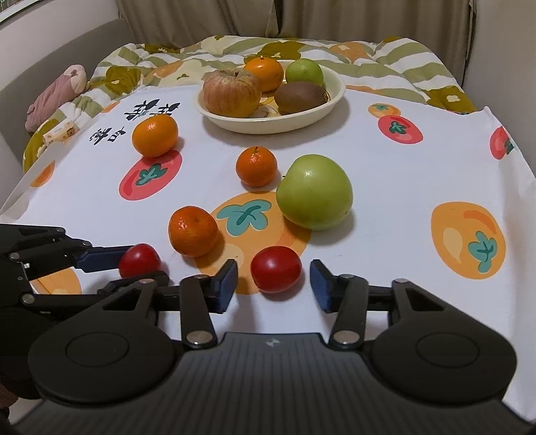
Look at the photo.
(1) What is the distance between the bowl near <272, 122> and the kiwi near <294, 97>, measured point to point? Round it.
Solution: Estimated: 2 inches.
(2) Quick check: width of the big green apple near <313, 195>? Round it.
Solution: About 2 inches across.
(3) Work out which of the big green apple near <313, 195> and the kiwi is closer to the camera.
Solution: The big green apple is nearer the lens.
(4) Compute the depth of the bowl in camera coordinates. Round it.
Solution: About 10 inches from the camera.
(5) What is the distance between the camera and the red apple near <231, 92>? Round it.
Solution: It's about 10 inches away.
